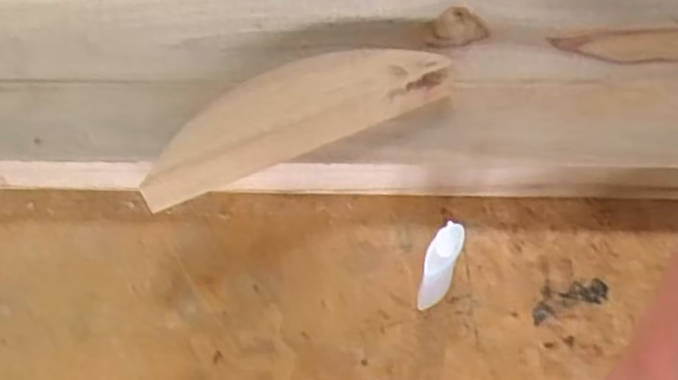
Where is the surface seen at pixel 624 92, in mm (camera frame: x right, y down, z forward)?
(241, -82, 609)

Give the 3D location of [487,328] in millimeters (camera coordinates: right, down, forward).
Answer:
(112, 105, 547)

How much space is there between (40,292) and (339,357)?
25.4cm

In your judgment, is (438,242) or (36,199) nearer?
(438,242)

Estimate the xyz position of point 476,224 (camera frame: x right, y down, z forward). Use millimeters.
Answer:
(113, 28, 595)

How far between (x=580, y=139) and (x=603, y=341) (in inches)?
6.32

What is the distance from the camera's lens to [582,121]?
1.949 ft

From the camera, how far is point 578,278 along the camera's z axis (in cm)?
56.6

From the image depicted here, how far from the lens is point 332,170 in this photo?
59.5 centimetres

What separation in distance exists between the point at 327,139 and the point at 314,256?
0.096 m

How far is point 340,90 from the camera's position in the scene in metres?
0.574

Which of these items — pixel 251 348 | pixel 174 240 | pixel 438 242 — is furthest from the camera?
pixel 174 240

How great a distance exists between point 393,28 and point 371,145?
123 millimetres

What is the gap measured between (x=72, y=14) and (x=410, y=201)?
360 millimetres

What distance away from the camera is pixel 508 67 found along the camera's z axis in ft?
2.052

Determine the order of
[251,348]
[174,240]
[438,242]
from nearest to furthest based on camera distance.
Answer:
[438,242] → [251,348] → [174,240]

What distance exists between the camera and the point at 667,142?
1.886 feet

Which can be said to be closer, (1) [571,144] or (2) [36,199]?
(1) [571,144]

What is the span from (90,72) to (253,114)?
19.5 centimetres

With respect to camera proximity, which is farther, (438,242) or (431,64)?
(431,64)

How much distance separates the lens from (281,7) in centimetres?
65.3

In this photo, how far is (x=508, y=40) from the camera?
63.4 cm

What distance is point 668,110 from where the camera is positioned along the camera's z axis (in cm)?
59.6
